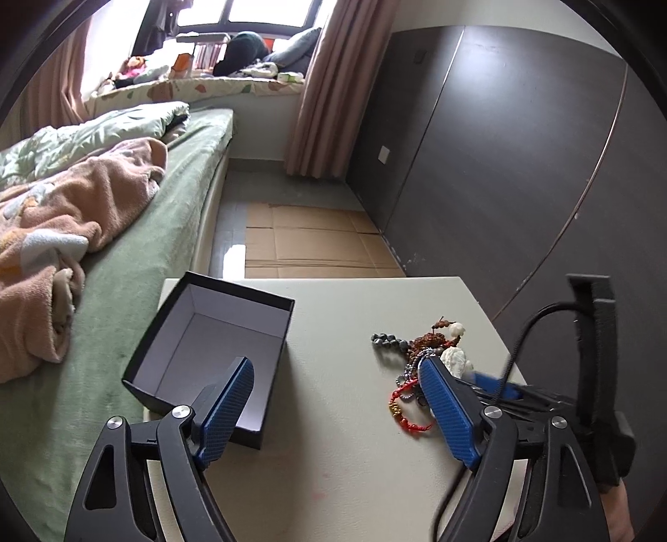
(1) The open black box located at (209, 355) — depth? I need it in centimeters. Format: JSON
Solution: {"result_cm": 21.1}
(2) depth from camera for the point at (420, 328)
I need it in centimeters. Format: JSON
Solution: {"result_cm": 30.4}
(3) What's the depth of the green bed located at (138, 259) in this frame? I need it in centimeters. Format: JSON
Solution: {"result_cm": 26.3}
